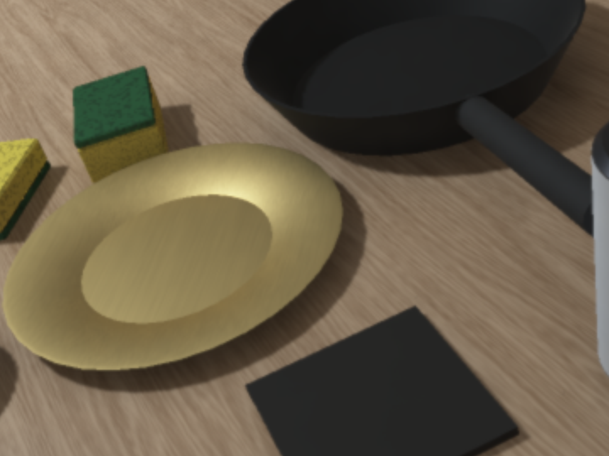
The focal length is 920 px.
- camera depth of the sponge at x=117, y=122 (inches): 26
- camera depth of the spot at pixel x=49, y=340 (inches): 20
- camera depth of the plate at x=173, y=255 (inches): 22
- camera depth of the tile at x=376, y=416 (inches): 17
